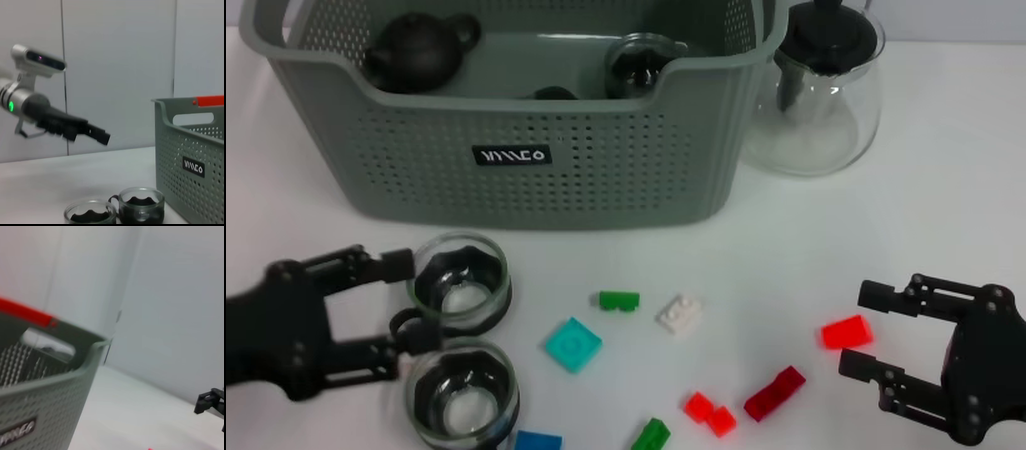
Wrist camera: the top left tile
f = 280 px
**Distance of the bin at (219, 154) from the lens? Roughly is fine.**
38 cm.

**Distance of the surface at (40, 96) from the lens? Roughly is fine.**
53 cm.

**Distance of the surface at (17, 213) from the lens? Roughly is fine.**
55 cm.

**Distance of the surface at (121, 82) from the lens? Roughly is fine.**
92 cm.

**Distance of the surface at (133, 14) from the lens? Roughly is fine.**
90 cm.

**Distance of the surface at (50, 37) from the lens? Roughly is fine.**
86 cm.

